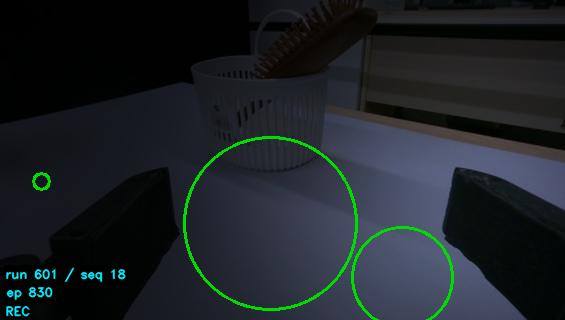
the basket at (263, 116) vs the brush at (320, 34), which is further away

the basket

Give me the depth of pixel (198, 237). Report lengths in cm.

22.9cm

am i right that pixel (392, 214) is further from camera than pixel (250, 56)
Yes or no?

no

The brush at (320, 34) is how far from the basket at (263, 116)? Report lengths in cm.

9.4cm

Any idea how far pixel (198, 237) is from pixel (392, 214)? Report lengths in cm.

16.3cm

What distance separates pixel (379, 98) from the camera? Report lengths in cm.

147.7cm

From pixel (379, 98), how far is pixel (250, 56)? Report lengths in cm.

123.0cm

